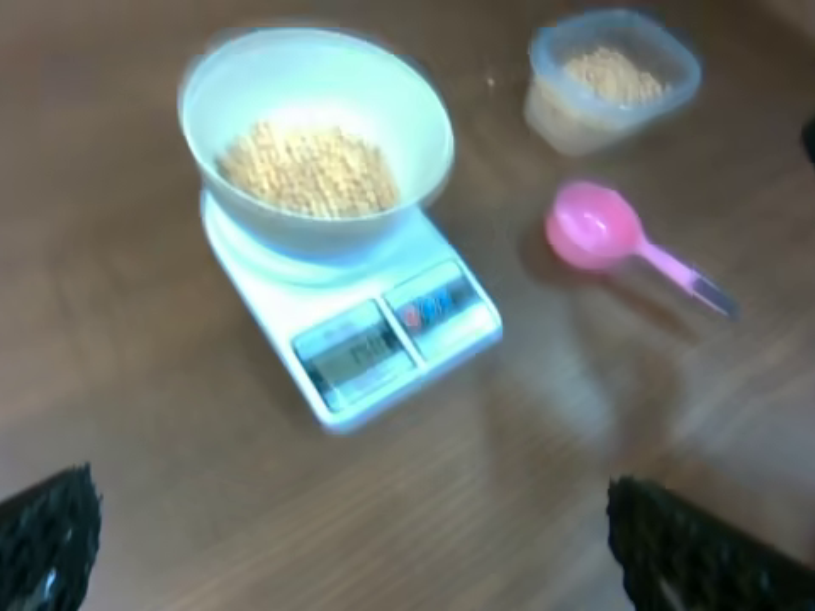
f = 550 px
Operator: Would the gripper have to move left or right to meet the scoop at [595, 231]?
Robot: Right, judging by the image.
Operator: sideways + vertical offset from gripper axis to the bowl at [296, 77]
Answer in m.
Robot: The sideways and vertical offset from the gripper's axis to the bowl at [296, 77] is 0.051 metres to the left and 0.047 metres up.
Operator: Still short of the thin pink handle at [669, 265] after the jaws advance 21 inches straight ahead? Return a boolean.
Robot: false
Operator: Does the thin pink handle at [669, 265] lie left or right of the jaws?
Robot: Should be right.
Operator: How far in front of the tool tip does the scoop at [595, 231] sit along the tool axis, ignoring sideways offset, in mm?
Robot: 369 millimetres along the approach axis.
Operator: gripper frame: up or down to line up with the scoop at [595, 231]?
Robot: To aim directly at the scoop at [595, 231], the end effector must shift, in its own frame, down.
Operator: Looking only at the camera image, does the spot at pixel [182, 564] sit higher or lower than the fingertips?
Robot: The spot at pixel [182, 564] is lower in the camera image.
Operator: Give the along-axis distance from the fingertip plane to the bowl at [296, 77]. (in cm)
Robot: Roughly 35.0 centimetres.
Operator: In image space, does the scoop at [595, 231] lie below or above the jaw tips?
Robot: The scoop at [595, 231] appears above the jaw tips in the picture.
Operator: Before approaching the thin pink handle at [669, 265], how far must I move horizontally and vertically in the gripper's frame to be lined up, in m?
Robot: Shift 0.233 metres to the right and 0.086 metres down.
